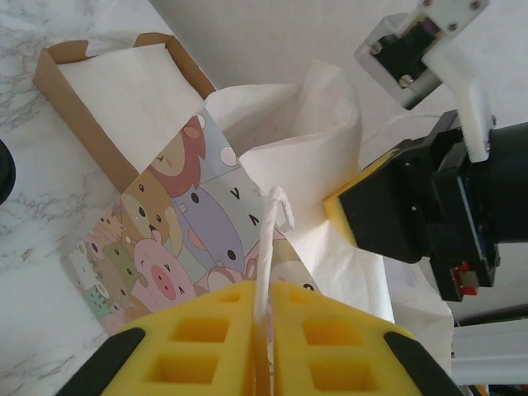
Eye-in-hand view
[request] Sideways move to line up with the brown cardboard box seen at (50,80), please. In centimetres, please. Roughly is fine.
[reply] 25 centimetres to the left
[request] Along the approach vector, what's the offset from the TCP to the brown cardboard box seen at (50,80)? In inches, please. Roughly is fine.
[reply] approx. 12 inches
